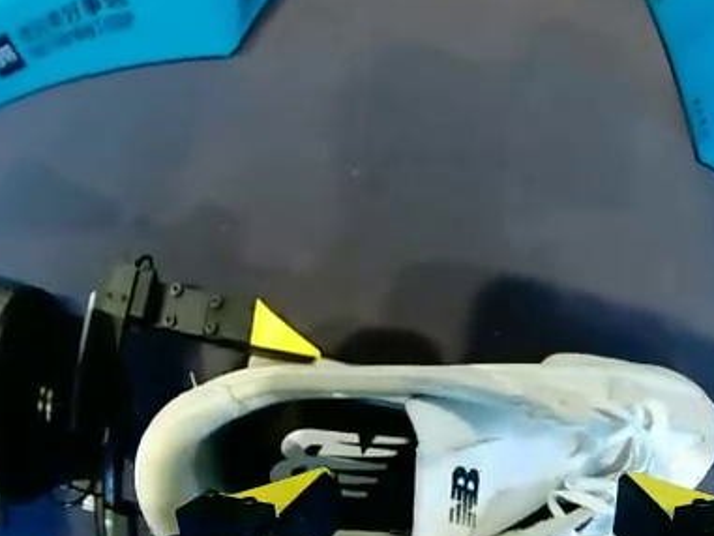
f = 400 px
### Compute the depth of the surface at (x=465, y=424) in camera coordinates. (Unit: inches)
4.3

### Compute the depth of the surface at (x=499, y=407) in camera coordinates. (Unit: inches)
4.3

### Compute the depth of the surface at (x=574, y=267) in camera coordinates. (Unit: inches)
8.8

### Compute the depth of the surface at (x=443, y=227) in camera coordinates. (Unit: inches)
9.0

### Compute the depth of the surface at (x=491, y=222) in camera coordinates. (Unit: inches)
9.1

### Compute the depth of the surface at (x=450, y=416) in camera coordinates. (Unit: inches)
4.3

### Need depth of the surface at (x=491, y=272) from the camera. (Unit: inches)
8.7

